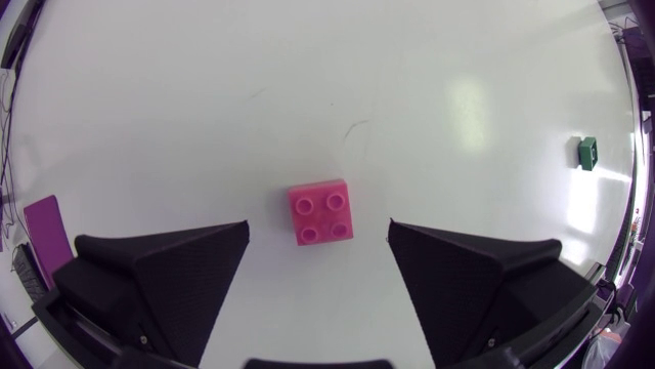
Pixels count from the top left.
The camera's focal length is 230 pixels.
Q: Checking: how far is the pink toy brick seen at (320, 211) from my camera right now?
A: 12.0 cm
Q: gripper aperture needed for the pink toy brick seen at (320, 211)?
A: 3.1 cm
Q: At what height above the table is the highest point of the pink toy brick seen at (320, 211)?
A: 2.3 cm
